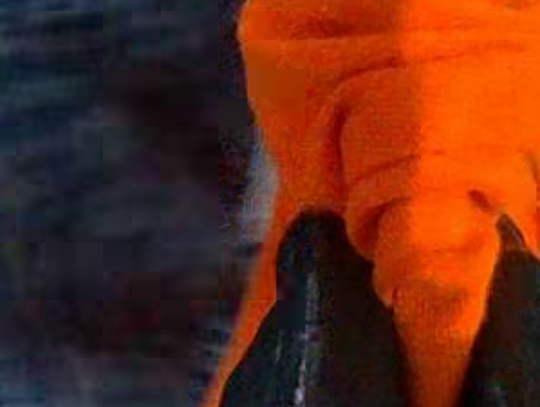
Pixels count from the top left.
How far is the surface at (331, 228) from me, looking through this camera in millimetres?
75 mm
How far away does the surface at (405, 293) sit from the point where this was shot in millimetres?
66 mm
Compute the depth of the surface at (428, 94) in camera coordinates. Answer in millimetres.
71 mm
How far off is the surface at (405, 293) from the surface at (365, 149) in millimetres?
16 mm
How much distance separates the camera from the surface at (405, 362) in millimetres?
65 mm
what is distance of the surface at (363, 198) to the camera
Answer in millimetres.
71 mm
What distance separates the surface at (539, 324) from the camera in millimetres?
63 mm
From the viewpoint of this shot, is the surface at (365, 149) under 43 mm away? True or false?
false
